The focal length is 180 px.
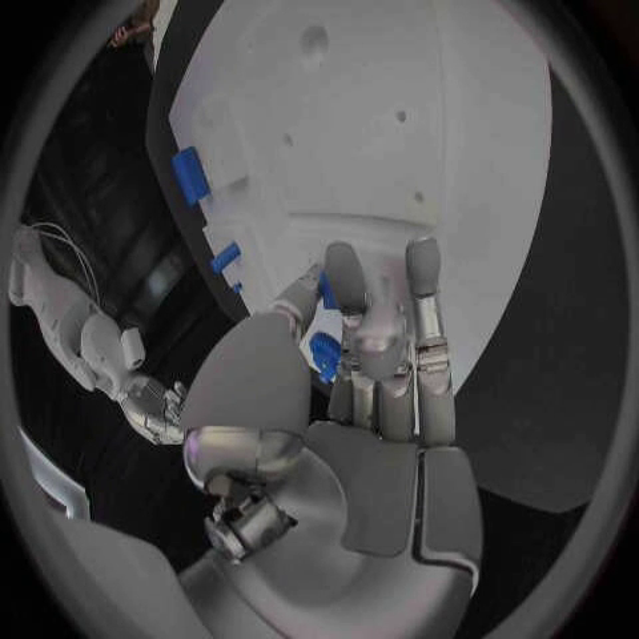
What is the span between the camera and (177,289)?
1051 millimetres

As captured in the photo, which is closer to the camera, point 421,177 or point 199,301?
point 421,177

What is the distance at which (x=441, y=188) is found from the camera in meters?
0.062

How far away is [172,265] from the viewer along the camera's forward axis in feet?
3.011

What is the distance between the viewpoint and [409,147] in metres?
0.060

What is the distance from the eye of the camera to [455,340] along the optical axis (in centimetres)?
10.7

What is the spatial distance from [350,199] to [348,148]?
2.3 centimetres

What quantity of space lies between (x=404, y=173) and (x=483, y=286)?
0.066 metres

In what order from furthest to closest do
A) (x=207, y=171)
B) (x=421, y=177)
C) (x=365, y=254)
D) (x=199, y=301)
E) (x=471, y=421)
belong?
(x=199, y=301)
(x=207, y=171)
(x=471, y=421)
(x=365, y=254)
(x=421, y=177)

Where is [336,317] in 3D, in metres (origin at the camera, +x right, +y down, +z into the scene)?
(0.014, -0.002, 0.184)

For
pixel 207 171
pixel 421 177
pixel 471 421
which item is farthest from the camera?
pixel 207 171

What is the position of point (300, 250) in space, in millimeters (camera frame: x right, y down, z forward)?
(-19, -49, 156)

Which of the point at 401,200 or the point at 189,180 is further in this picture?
the point at 189,180

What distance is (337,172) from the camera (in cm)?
8.8

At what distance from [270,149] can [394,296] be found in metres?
0.120

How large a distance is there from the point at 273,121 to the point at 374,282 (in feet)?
0.367

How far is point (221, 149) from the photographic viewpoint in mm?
113

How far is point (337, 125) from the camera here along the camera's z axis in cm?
7.1

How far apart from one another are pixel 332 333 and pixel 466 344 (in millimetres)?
140

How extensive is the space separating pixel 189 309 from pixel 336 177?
1.515 m

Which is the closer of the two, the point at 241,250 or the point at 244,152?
the point at 244,152

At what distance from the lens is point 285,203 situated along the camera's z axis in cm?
12.5

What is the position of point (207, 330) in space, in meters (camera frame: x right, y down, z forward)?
(-0.904, 0.070, 1.260)
